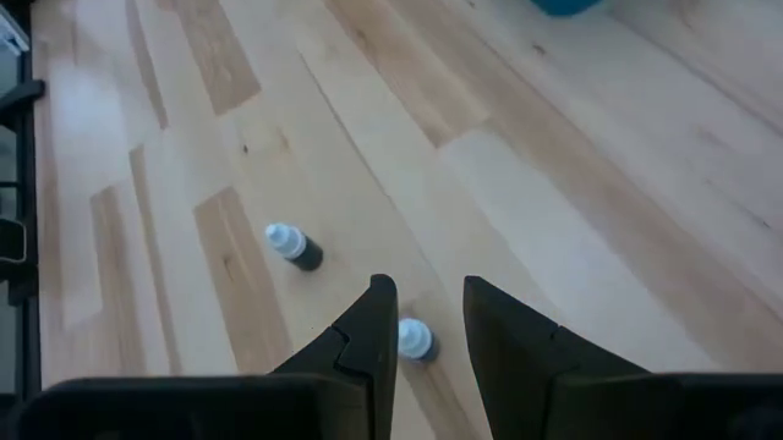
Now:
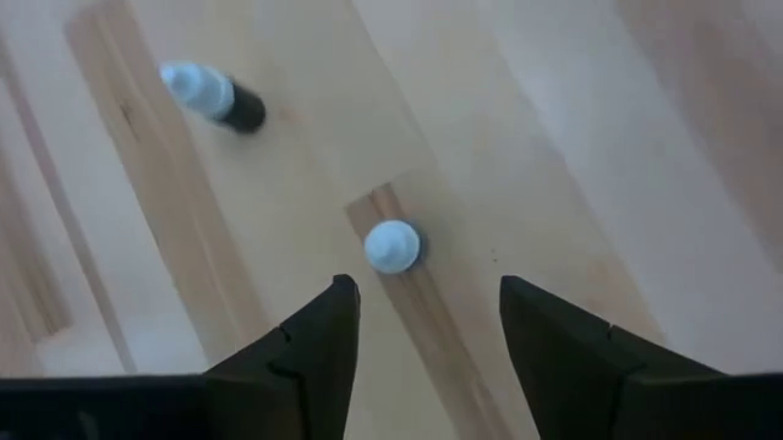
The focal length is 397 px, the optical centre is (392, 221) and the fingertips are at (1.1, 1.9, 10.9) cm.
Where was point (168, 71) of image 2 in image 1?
[271, 227]
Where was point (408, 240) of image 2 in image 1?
[422, 332]
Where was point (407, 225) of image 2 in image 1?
[423, 324]
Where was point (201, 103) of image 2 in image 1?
[285, 248]
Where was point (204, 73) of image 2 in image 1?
[291, 230]
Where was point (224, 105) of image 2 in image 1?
[298, 250]
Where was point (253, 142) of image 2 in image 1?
[312, 278]
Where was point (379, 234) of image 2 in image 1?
[403, 325]
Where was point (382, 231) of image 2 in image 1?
[405, 324]
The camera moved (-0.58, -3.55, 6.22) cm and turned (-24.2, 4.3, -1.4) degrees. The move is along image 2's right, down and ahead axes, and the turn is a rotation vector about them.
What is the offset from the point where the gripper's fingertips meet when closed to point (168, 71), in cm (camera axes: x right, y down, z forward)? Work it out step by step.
Match in image 1: (271, 227)
Lens distortion: small
With the camera's turn undone = (271, 227) rotated by (24.2, -4.3, 1.4) degrees = (226, 43)
Parallax in x = 226 - 168 = 58 px
Pixels from centre = 226 - 392 = -166 px
Depth = (focal length * move right - pixels from centre * move ahead) / parallax = (397 * (-0.58) - (-166) * 6.22) / 58 = (-230.26 - (-1032.52)) / 58 = 802.26 / 58 = 13.8 cm
Right of the camera = (x - centre x) * depth / focal length = (168 - 392) * 13.8 / 397 = -7.8 cm
Down from the camera = (y - centre y) * depth / focal length = (71 - 221) * 13.8 / 397 = -5.2 cm
Offset = (right, down, depth) - fingertips = (-7.8, -5.2, 13.8) - (1.1, 1.9, 10.9) = (-8.9, -7.1, 2.9) cm
Would closing now pinch that exact spot? no
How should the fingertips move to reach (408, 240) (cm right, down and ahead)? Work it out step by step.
Match in image 1: (422, 332)
Lens distortion: small
With the camera's turn undone = (422, 332) rotated by (24.2, -4.3, 1.4) degrees = (391, 161)
Parallax in y = 161 - 240 = -79 px
Pixels from centre = 161 - 221 = -60 px
Depth = (focal length * move down - pixels from centre * move ahead) / parallax = (397 * (-3.55) - (-60) * 6.22) / (-79) = (-1409.35 - (-373.2)) / (-79) = -1036.15 / (-79) = 13.1 cm
Right of the camera = (x - centre x) * depth / focal length = (408 - 392) * 13.1 / 397 = 0.5 cm
Down from the camera = (y - centre y) * depth / focal length = (240 - 221) * 13.1 / 397 = 0.6 cm
Offset = (right, down, depth) - fingertips = (0.5, 0.6, 13.1) - (1.1, 1.9, 10.9) = (-0.6, -1.3, 2.2) cm
Would closing now pinch that exact spot? no
